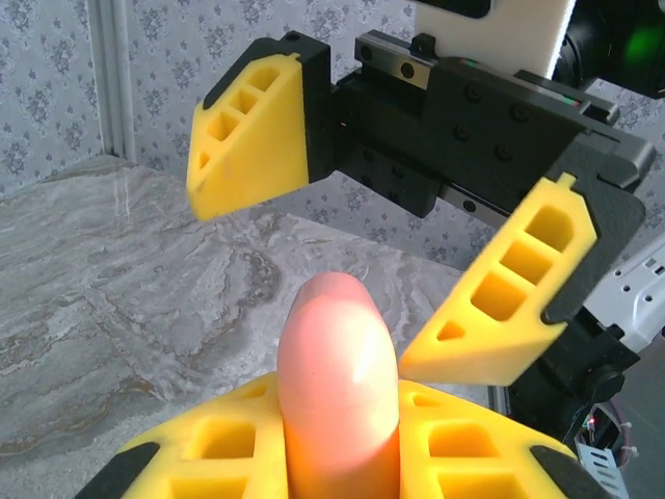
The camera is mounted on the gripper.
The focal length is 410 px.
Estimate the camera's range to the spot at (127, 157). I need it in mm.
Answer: Approximately 825 mm.
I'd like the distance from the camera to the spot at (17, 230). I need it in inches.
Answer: 21.0 in from the camera.
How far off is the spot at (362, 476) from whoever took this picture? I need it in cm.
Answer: I'd say 6.3 cm.
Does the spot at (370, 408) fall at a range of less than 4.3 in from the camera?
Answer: yes
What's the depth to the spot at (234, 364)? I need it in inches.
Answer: It's 17.2 in away.
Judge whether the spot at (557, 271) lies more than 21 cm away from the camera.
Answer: no
